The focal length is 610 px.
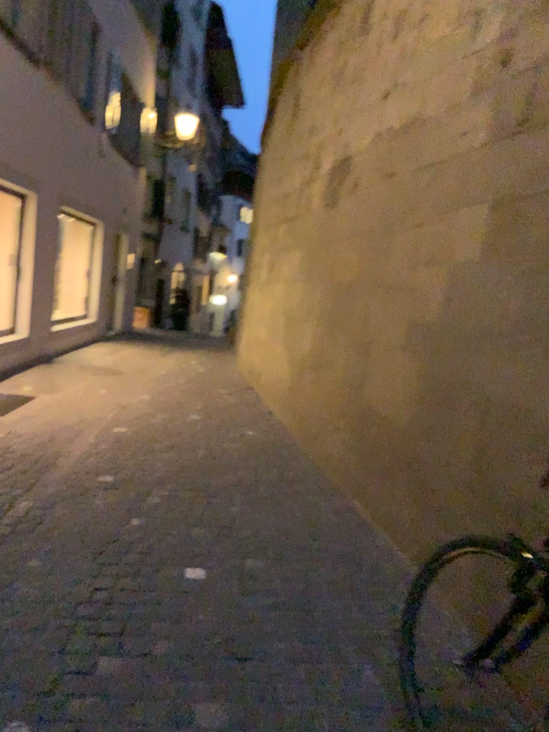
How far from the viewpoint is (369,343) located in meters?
3.73

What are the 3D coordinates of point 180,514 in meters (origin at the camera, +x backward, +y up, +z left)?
(-3.43, -0.88, 0.52)

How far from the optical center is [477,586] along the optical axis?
1.75 meters

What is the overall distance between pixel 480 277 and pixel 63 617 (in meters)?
2.19

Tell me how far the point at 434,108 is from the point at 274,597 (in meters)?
2.62

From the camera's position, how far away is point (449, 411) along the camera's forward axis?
2754mm

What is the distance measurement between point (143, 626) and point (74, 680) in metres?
0.36

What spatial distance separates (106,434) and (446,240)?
10.3 ft

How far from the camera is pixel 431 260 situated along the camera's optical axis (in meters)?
3.09

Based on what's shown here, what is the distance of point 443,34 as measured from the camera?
3314 millimetres

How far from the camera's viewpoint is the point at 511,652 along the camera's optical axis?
1.60 metres

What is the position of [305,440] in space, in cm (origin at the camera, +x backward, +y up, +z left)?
(-473, -64, -25)

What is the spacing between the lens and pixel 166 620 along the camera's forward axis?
238 centimetres

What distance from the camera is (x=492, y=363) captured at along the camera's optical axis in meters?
2.48

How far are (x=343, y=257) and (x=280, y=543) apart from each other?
7.01 feet

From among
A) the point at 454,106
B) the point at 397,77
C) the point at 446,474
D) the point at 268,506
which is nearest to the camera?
the point at 446,474

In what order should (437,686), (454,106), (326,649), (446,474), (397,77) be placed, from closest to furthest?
(437,686)
(326,649)
(446,474)
(454,106)
(397,77)

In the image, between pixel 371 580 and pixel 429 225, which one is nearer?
pixel 371 580

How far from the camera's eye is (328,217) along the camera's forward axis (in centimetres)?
488

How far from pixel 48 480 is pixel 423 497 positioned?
229 centimetres

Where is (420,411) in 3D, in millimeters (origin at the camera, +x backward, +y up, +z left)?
(-3010, -265, -724)

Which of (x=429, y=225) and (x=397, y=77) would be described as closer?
(x=429, y=225)

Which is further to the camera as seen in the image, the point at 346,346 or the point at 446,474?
the point at 346,346
